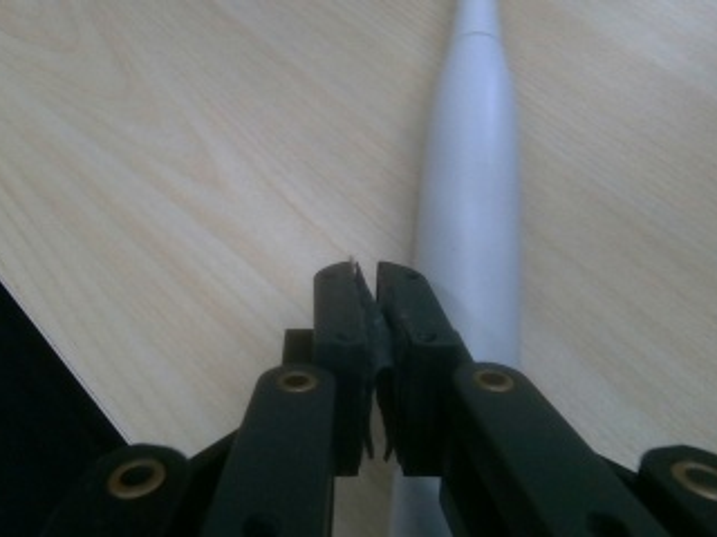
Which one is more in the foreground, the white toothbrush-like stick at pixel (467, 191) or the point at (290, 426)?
point at (290, 426)

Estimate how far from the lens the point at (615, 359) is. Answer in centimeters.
12.9

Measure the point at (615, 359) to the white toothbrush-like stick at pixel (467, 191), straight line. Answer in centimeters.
5.7

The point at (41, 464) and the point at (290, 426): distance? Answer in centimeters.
8.3

